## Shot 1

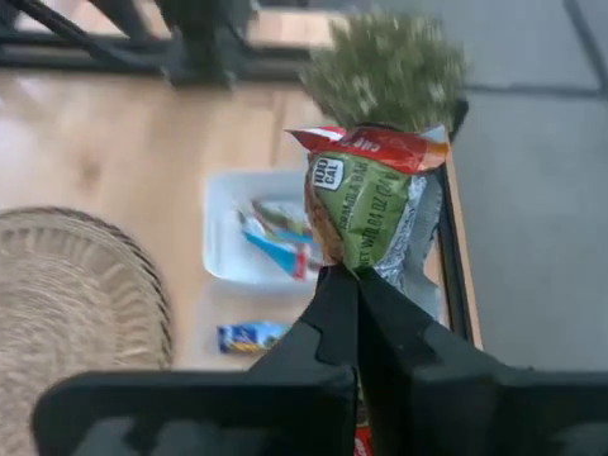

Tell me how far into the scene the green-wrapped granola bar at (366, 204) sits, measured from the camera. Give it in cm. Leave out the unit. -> 10.6
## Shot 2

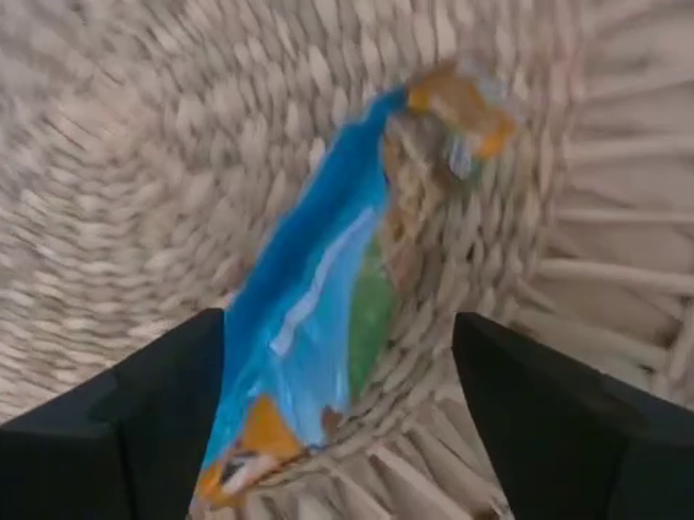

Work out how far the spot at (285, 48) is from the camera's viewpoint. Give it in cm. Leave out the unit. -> 12.3
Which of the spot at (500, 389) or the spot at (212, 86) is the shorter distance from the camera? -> spot at (500, 389)
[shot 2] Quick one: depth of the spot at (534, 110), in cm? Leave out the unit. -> 11.6
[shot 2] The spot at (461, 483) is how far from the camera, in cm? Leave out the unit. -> 13.5
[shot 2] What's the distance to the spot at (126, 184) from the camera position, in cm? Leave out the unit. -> 13.8
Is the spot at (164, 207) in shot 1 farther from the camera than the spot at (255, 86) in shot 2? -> Yes
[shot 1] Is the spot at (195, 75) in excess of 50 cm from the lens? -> Yes
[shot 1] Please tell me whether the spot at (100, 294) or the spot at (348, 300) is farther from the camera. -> spot at (100, 294)
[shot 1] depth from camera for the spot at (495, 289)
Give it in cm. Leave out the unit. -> 136.9
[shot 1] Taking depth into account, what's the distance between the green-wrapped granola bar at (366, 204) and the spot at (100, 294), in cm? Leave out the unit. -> 48.2
